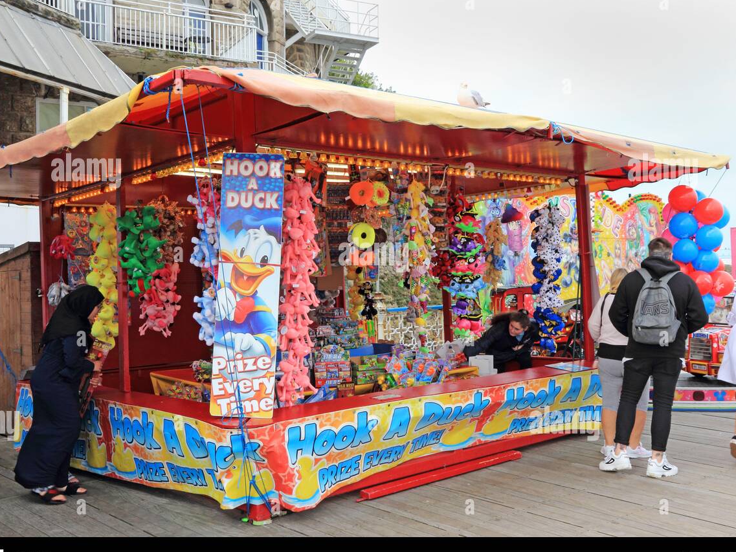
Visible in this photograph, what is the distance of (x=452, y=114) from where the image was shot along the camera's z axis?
14.4 feet

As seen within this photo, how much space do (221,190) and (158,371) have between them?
3.08 metres

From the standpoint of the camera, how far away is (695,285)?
505 centimetres

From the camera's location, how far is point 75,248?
715cm

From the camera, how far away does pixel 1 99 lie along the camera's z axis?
14.3 m

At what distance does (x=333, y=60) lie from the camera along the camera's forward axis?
1038 inches

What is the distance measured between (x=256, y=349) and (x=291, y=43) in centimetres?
2266

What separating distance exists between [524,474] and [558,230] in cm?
319

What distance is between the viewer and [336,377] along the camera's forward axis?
5.39 metres

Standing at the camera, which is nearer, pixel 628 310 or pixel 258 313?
pixel 258 313

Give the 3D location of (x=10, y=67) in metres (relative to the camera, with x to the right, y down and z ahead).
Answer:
(-5.84, -3.40, 11.49)

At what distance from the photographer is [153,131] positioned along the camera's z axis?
4858mm

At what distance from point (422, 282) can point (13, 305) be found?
14.9ft

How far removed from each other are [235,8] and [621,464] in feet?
64.0

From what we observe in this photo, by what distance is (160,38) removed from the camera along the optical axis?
63.2 ft

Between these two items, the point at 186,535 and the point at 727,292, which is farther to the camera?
the point at 727,292

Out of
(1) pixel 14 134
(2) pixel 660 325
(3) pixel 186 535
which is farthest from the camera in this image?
(1) pixel 14 134

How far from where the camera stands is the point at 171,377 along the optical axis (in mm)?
6206

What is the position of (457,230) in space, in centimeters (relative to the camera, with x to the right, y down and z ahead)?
(95, -48, 735)

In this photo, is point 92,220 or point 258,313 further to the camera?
point 92,220

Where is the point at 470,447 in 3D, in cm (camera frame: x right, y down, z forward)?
(85, 142, 577)

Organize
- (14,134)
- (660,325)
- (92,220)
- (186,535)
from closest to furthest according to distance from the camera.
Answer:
(186,535)
(660,325)
(92,220)
(14,134)

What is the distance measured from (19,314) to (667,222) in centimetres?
709
